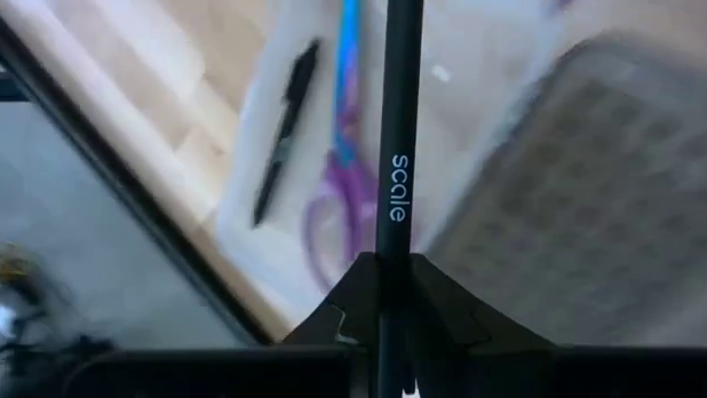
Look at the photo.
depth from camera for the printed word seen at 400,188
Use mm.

The distance between the lens and the printed word seen at 400,188 is 92 millimeters.

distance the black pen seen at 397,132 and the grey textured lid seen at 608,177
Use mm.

The distance from the black pen seen at 397,132 to the grey textured lid seen at 608,177 is 151 millimeters.

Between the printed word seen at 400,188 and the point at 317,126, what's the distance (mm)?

In the real scene, the printed word seen at 400,188 and the point at 317,126 are separated by 163 millimeters, point to point.

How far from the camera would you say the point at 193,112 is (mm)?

The range from the camera to the point at 193,112 is 286 millimeters.

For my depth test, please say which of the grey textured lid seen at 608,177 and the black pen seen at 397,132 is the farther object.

Of the grey textured lid seen at 608,177 and the black pen seen at 397,132, the one with the larger depth is the grey textured lid.

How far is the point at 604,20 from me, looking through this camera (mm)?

The point at 604,20 sits 170 millimeters from the camera.

